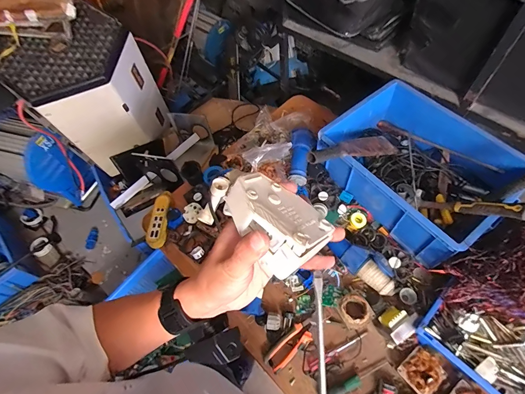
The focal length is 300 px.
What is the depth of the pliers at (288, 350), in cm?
77.7
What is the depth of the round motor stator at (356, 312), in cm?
78.7
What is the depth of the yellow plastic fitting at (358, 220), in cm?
90.0
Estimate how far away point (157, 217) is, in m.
0.950
